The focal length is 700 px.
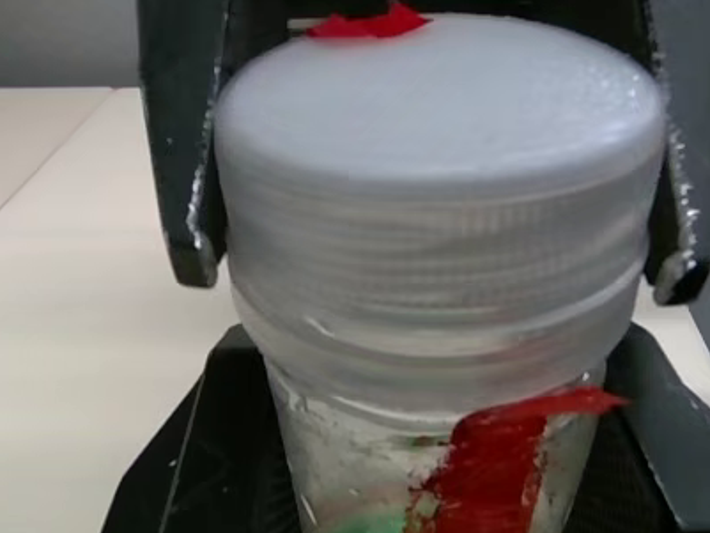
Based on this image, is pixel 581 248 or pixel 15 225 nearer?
pixel 581 248

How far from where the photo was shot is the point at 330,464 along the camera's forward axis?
0.064 metres

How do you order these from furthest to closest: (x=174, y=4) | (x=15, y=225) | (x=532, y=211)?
(x=15, y=225)
(x=174, y=4)
(x=532, y=211)

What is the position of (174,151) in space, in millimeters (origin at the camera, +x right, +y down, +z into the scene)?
(-17, -11, 64)

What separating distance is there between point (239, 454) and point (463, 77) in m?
0.038

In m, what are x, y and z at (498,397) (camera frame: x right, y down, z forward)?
(0.011, 0.011, 0.057)

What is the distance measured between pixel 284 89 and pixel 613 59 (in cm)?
2.9

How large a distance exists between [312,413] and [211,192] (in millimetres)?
22

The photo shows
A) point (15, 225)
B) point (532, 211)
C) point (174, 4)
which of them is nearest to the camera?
point (532, 211)

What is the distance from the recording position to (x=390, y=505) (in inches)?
2.51

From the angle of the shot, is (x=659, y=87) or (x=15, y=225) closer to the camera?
(x=659, y=87)

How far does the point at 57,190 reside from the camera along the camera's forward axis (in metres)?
0.448

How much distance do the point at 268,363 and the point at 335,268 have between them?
0.65 inches

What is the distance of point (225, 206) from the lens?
0.061m

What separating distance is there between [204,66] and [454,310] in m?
0.035

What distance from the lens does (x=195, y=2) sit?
73 mm

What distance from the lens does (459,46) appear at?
0.064 metres

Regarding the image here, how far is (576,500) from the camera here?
0.071 meters

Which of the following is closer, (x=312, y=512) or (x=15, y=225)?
(x=312, y=512)

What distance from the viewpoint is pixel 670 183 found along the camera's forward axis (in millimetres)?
65

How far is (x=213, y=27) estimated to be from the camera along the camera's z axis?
0.071 m

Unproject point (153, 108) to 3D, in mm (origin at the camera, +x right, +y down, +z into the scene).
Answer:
(-19, -15, 66)

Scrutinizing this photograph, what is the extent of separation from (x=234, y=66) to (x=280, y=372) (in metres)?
0.033
